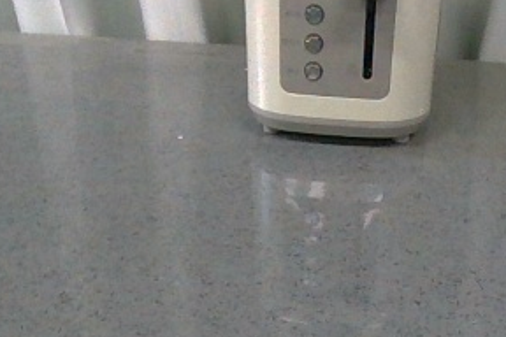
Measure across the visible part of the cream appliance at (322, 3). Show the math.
Real size ≈ 14.2 cm
Edge pixels: (246, 0), (439, 8)
Size in the image = √((439 − 246)² + (8 − 0)²) = 193 px
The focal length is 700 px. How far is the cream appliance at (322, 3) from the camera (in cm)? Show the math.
Depth = focal length × real size / size in the image = 700 × 14.2 / 193 = 51.5 cm
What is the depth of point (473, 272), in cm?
41.7
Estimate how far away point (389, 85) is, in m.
0.53
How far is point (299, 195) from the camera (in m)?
0.50
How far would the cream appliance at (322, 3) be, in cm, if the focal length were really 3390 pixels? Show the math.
Depth = focal length × real size / size in the image = 3390 × 14.2 / 193 = 249.4 cm
